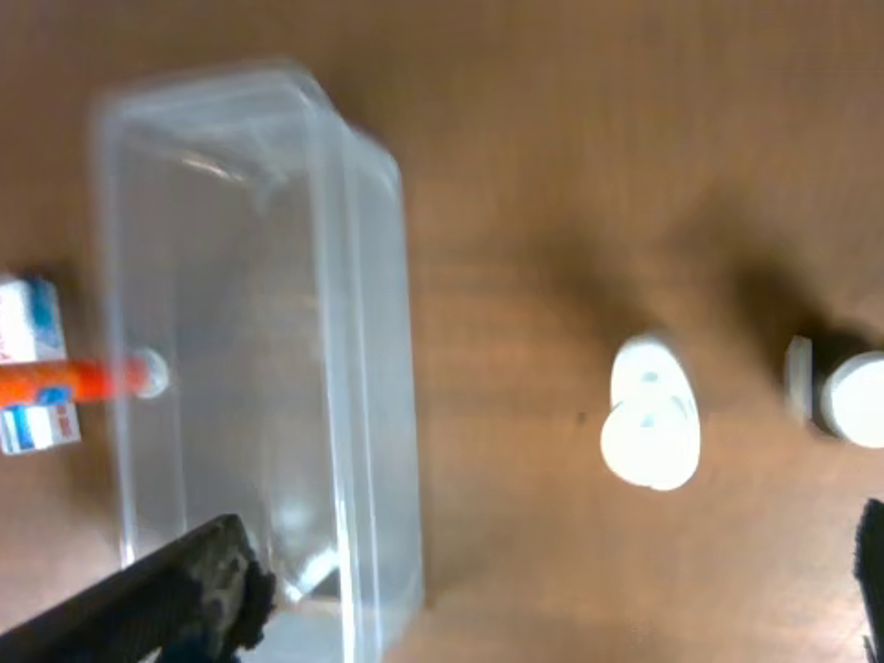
Of two statements, 'the container at (251, 190) is left of the centre' and 'the container at (251, 190) is right of the centre', which is false, the first or the second?
A) the first
B) the second
Answer: B) the second
Suppose the image is cut in two down the middle and only the left piece is saved. Is the white cap at (652, 424) in the saved piece?
A) yes
B) no
Answer: B) no
To back off from the white cap at (652, 424), should the gripper head left or right in the camera's view?
A) left
B) right
Answer: A) left
